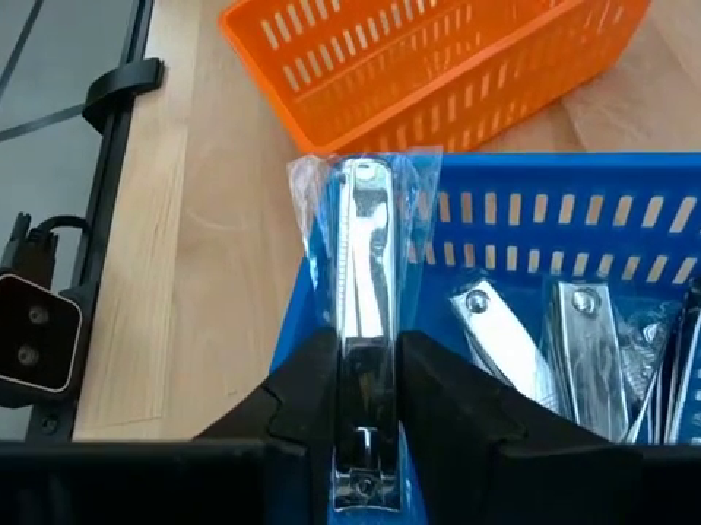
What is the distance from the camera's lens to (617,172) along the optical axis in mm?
129

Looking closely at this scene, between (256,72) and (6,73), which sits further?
(6,73)

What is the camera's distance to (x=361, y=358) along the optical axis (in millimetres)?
98

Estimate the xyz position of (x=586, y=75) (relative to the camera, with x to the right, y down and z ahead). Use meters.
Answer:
(0.096, -0.077, 0.202)

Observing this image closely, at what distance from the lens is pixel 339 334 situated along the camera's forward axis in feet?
0.328

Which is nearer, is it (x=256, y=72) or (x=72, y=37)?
(x=256, y=72)

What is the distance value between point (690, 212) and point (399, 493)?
107 mm

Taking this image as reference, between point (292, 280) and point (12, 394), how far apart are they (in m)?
0.120

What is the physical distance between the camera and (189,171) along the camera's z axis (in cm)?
25.3

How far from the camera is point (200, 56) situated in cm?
30.3

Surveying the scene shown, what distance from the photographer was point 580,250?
0.499ft

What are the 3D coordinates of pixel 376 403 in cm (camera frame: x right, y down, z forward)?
(0.5, 2.8, 9.6)

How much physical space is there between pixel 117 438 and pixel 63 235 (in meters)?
0.116

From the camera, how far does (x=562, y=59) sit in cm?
18.3

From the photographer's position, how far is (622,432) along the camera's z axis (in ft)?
0.437

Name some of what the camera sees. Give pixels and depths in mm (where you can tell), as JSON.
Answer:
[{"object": "orange tray", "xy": [434, 66]}, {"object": "clear wrapper", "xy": [358, 277]}, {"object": "blue tray", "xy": [535, 219], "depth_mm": 157}]

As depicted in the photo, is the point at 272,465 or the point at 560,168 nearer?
the point at 272,465

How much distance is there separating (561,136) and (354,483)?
168 mm
